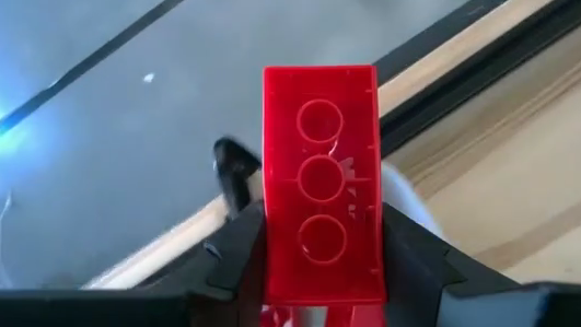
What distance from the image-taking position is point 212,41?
1.458 metres

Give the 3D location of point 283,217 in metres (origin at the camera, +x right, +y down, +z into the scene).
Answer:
(-0.002, 0.014, 0.095)

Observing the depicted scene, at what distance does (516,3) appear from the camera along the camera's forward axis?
0.239 m

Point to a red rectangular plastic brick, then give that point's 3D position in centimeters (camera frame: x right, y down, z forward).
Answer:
(324, 223), at (0.9, 1.6, 9.4)

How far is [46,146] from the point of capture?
5.095 ft

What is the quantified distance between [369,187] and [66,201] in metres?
1.642

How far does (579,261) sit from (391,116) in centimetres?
13.3

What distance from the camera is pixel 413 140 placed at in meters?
0.241

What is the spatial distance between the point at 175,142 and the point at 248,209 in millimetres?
1344

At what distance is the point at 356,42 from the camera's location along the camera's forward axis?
1258 millimetres

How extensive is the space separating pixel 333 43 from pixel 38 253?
1.413m

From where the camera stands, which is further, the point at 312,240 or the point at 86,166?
the point at 86,166

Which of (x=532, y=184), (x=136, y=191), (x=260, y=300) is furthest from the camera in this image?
(x=136, y=191)

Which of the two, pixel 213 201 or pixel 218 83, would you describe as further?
pixel 218 83

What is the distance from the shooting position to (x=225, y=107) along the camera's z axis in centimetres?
134.8

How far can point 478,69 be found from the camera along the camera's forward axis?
0.228 metres

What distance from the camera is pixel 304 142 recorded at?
0.321 feet

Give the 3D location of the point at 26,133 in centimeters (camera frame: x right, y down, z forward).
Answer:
(-122.2, -13.7, 161.3)
